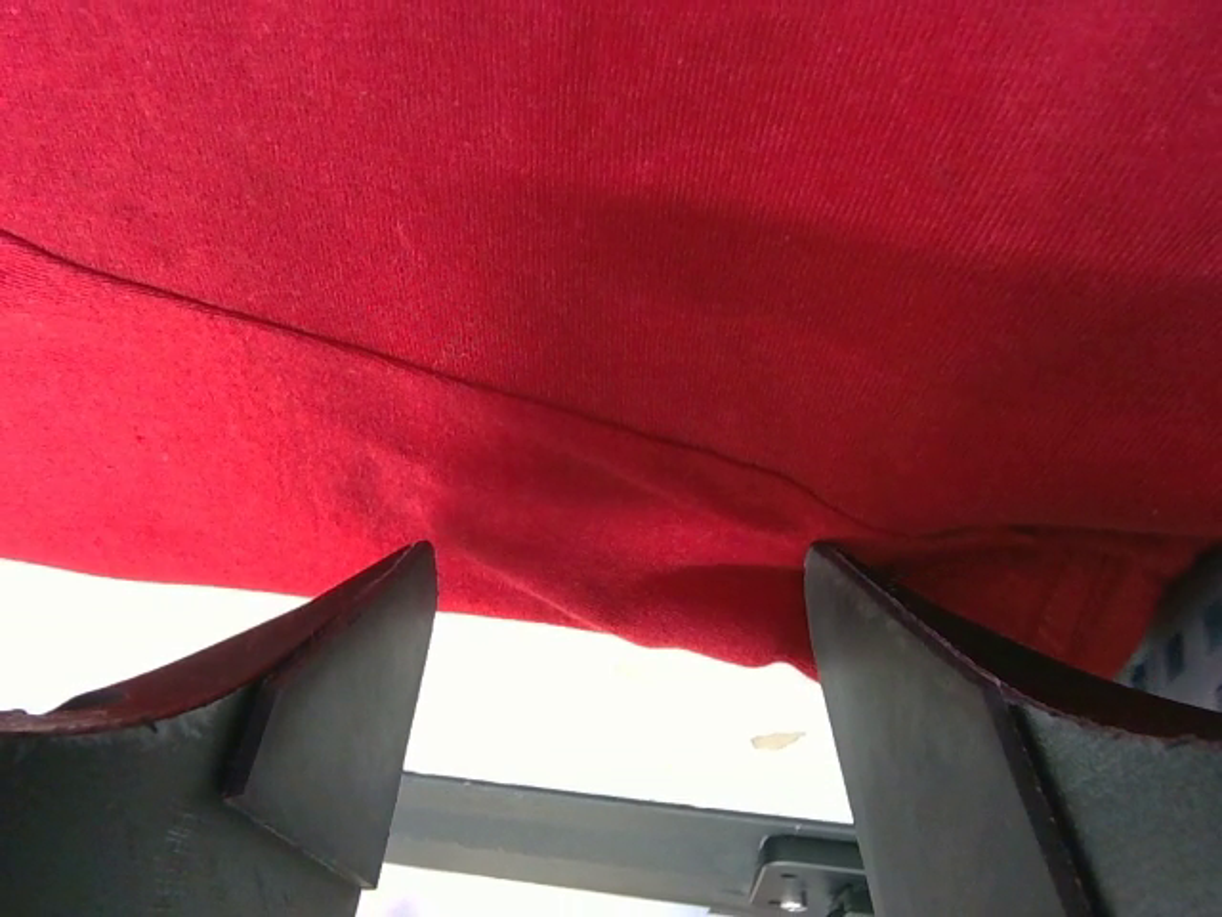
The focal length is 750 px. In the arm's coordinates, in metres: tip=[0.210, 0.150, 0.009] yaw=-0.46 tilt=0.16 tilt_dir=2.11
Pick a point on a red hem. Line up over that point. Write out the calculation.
Red hem: at (611, 554)
Spot straight below the gripper: (619, 560)
Error right in the image ≈ -0.001 m
Error up in the image ≈ 0.003 m
Image right, in the arm's axes = (cos(yaw), sin(yaw)) = (cos(-0.46), sin(-0.46)) = (0.896, -0.444)
Image up, in the arm's axes = (-sin(yaw), cos(yaw)) = (0.444, 0.896)
Move = error right · image right + error up · image up = -0.001 · (0.896, -0.444) + 0.003 · (0.444, 0.896) = (0.000, 0.003) m
New position = tip + move = (0.210, 0.150) + (0.000, 0.003) = (0.210, 0.153) m
Length of the move = √(0.000² + 0.003²) = 0.003 m
Already lined up (within 0.02 m)? 0.003 < 0.02, so yes
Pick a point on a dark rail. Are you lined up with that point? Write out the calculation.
Dark rail: at (573, 822)
Spot straight below the gripper: (619, 560)
Error right in the image ≈ -0.019 m
Error up in the image ≈ -0.181 m
Image right, in the arm's axes = (cos(yaw), sin(yaw)) = (cos(-0.46), sin(-0.46)) = (0.896, -0.444)
Image up, in the arm's axes = (-sin(yaw), cos(yaw)) = (0.444, 0.896)
Move = error right · image right + error up · image up = -0.019 · (0.896, -0.444) + (-0.181) · (0.444, 0.896) = (-0.097, -0.154) m
New position = tip + move = (0.210, 0.150) + (-0.097, -0.154) = (0.113, -0.004) m
Length of the move = √((-0.097)² + (-0.154)²) = 0.182 m
Lined up (within 0.02 m)? 0.182 ≥ 0.02, so no
